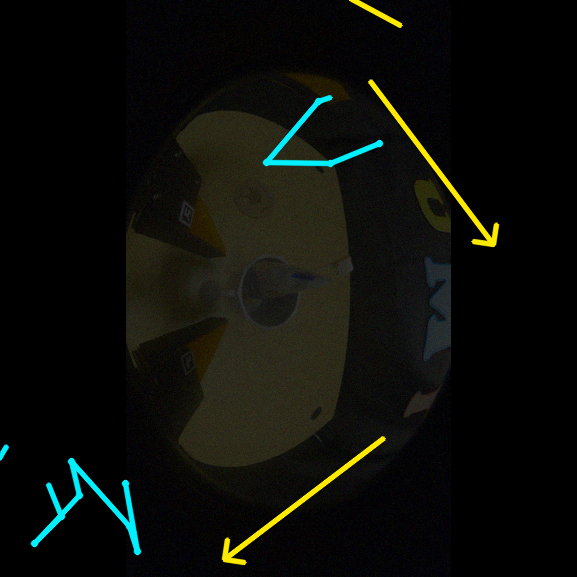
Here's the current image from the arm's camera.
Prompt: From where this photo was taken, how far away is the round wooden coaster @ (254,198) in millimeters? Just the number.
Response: 220

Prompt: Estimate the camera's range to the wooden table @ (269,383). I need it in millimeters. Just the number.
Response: 229

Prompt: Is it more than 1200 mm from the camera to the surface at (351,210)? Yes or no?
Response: No

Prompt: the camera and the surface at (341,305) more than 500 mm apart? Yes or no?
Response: No

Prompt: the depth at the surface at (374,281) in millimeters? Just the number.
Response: 406

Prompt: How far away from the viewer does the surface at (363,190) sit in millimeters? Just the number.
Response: 429

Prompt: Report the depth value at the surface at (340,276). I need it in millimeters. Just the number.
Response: 391

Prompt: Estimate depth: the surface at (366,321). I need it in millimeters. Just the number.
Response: 421

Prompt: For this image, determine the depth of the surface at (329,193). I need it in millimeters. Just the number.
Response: 386

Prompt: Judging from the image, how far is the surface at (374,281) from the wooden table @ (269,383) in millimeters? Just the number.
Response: 469

